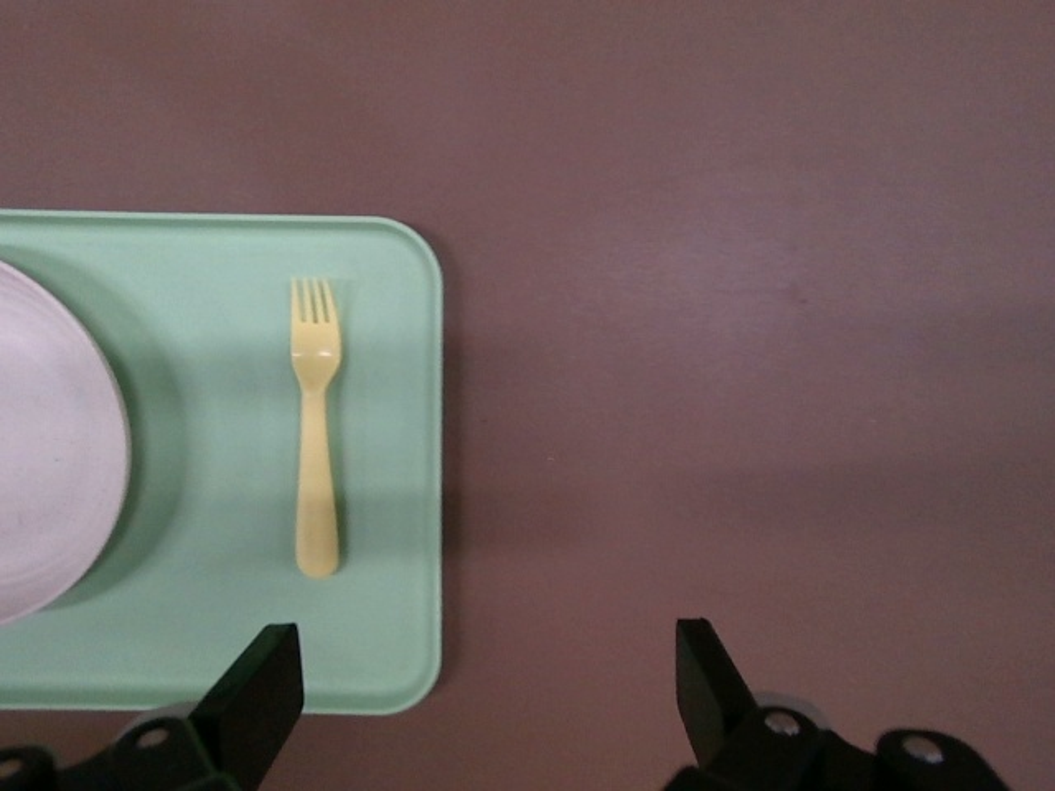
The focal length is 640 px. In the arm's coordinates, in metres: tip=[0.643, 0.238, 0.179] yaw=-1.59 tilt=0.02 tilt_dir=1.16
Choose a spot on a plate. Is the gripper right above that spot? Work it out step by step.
Plate: pixel (63, 427)
Where the gripper would land: (515, 473)
Gap right in the picture ≈ -0.235 m
Gap up in the picture ≈ 0.029 m
Picture right, in the arm's axes = (cos(yaw), sin(yaw)) = (cos(-1.59), sin(-1.59)) = (-0.019, -1.000)
Picture up, in the arm's axes = (-sin(yaw), cos(yaw)) = (1.000, -0.019)
Move = gap right × picture right + gap up × picture up = -0.235 × (-0.019, -1.000) + 0.029 × (1.000, -0.019) = (0.033, 0.234) m
Target = tip + move = (0.643, 0.238) + (0.033, 0.234) = (0.676, 0.472) m
Length of the move = √(0.033² + 0.234²) = 0.236 m
Lined up (within 0.02 m)? 0.236 ≥ 0.02, so no
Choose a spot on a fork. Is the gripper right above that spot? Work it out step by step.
Fork: pixel (314, 312)
Where the gripper would land: (515, 473)
Gap right in the picture ≈ -0.104 m
Gap up in the picture ≈ 0.086 m
Picture right, in the arm's axes = (cos(yaw), sin(yaw)) = (cos(-1.59), sin(-1.59)) = (-0.019, -1.000)
Picture up, in the arm's axes = (-sin(yaw), cos(yaw)) = (1.000, -0.019)
Move = gap right × picture right + gap up × picture up = -0.104 × (-0.019, -1.000) + 0.086 × (1.000, -0.019) = (0.088, 0.102) m
Target = tip + move = (0.643, 0.238) + (0.088, 0.102) = (0.731, 0.340) m
Length of the move = √(0.088² + 0.102²) = 0.135 m
Lined up (within 0.02 m)? 0.135 ≥ 0.02, so no
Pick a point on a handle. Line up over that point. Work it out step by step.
Handle: pixel (317, 511)
Where the gripper would land: (515, 473)
Gap right in the picture ≈ -0.106 m
Gap up in the picture ≈ -0.019 m
Picture right, in the arm's axes = (cos(yaw), sin(yaw)) = (cos(-1.59), sin(-1.59)) = (-0.019, -1.000)
Picture up, in the arm's axes = (-sin(yaw), cos(yaw)) = (1.000, -0.019)
Move = gap right × picture right + gap up × picture up = -0.106 × (-0.019, -1.000) + (-0.019) × (1.000, -0.019) = (-0.017, 0.106) m
Target = tip + move = (0.643, 0.238) + (-0.017, 0.106) = (0.626, 0.344) m
Length of the move = √((-0.017)² + 0.106²) = 0.107 m
Lined up before moving (within 0.02 m)? 0.107 ≥ 0.02, so no
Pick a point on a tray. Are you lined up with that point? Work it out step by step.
Tray: pixel (182, 295)
Where the gripper would land: (515, 473)
Gap right in the picture ≈ -0.172 m
Gap up in the picture ≈ 0.096 m
Picture right, in the arm's axes = (cos(yaw), sin(yaw)) = (cos(-1.59), sin(-1.59)) = (-0.019, -1.000)
Picture up, in the arm's axes = (-sin(yaw), cos(yaw)) = (1.000, -0.019)
Move = gap right × picture right + gap up × picture up = -0.172 × (-0.019, -1.000) + 0.096 × (1.000, -0.019) = (0.099, 0.170) m
Target = tip + move = (0.643, 0.238) + (0.099, 0.170) = (0.742, 0.408) m
Length of the move = √(0.099² + 0.170²) = 0.197 m
Lined up (within 0.02 m)? 0.197 ≥ 0.02, so no
